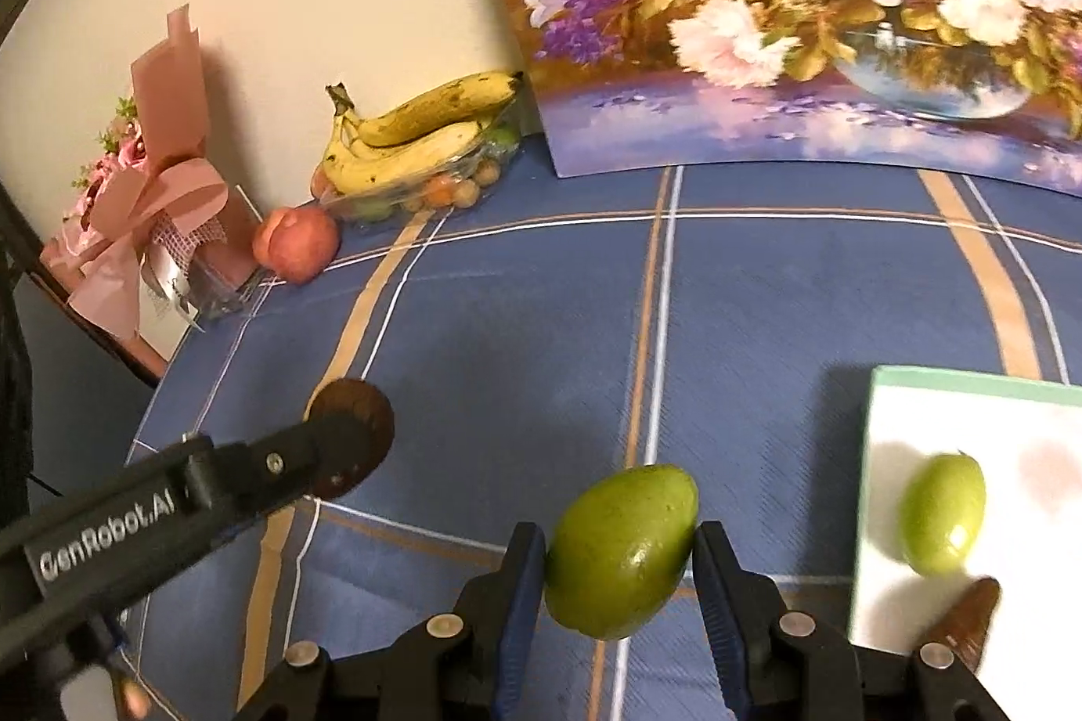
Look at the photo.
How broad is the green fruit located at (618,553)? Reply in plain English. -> 3.4 cm wide.
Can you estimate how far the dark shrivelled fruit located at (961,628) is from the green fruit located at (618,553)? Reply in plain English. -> approx 13.5 cm
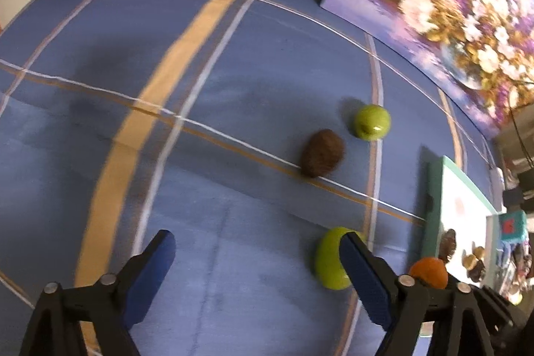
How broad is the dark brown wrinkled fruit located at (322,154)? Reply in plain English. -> 3.1 cm wide.
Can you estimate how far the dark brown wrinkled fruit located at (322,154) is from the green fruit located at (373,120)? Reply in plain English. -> approx 7.5 cm
